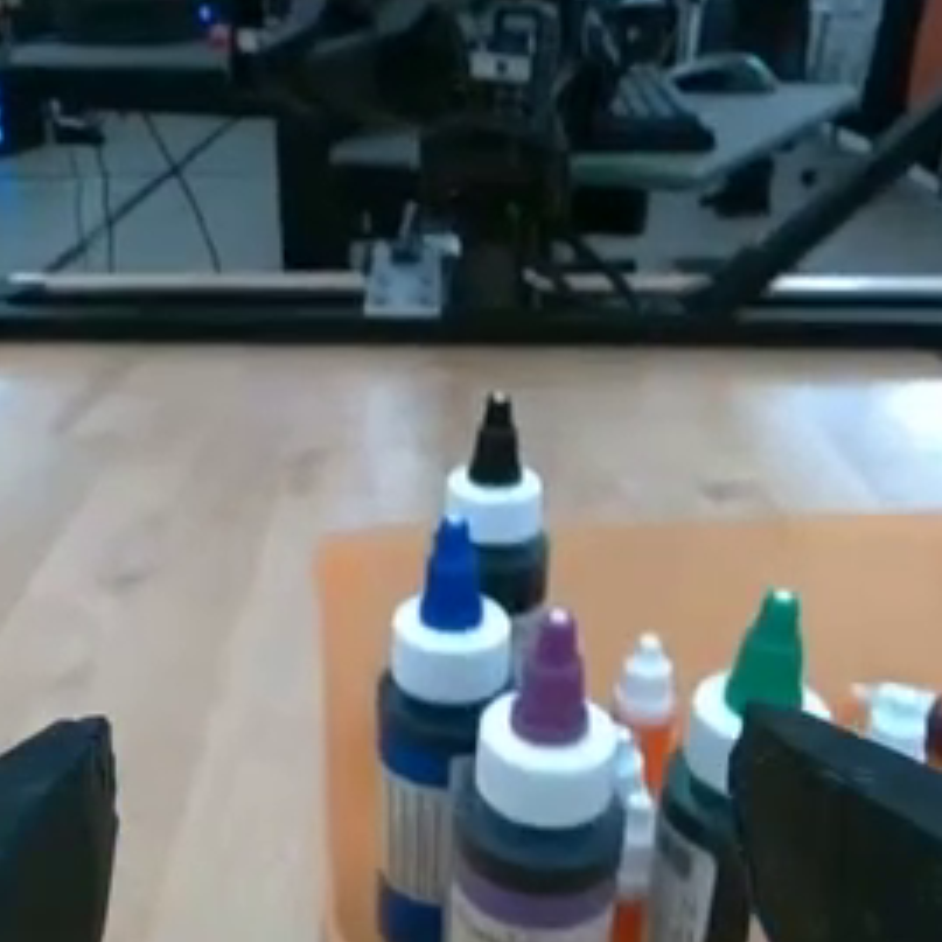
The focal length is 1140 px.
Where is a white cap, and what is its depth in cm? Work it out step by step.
Location: (544, 786)
Endpoints: (479, 755), (614, 773)
Size in pixels = √((614 - 479)² + (773 - 755)²) = 136 px
Real size ≈ 2.6 cm
Depth = focal length × real size / size in pixels = 1140 × 2.6 / 136 = 21.8 cm
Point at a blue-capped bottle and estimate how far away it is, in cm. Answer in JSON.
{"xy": [442, 684], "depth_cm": 25.5}
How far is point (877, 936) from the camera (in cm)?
8.2
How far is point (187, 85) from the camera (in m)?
1.187
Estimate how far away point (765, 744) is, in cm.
9.8
